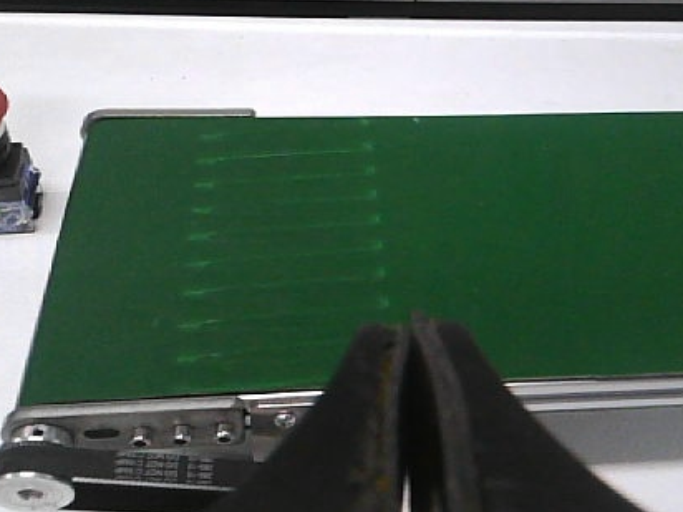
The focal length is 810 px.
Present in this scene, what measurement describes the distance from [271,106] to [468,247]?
205 millimetres

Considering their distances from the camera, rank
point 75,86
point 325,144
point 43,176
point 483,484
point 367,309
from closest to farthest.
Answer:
1. point 483,484
2. point 367,309
3. point 325,144
4. point 43,176
5. point 75,86

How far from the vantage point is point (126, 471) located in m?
0.295

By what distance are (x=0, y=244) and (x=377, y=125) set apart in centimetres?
20.3

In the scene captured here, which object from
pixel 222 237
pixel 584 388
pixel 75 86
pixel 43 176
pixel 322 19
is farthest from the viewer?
pixel 322 19

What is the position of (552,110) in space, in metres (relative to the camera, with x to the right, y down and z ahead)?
(0.134, -0.093, 0.504)

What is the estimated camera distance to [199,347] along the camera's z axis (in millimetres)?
315

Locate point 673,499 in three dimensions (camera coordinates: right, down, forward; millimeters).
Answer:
(141, 103, 347)

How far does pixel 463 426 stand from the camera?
0.087 meters

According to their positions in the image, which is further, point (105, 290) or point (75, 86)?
point (75, 86)

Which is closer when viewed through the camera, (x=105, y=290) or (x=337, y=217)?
(x=105, y=290)

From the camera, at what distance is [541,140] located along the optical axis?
0.387 metres

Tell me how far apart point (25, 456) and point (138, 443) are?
0.036 m

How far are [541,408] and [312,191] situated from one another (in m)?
0.136

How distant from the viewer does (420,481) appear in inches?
4.17

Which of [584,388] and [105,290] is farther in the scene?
[105,290]

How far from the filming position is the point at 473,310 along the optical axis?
325 millimetres

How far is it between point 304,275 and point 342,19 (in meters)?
0.286

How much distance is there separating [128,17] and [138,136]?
20.7 centimetres

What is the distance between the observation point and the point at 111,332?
1.046 feet

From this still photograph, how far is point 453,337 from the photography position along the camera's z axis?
4.40 inches

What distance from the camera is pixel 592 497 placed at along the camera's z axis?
73 mm

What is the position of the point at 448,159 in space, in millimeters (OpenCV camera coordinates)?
(50, -45, 378)
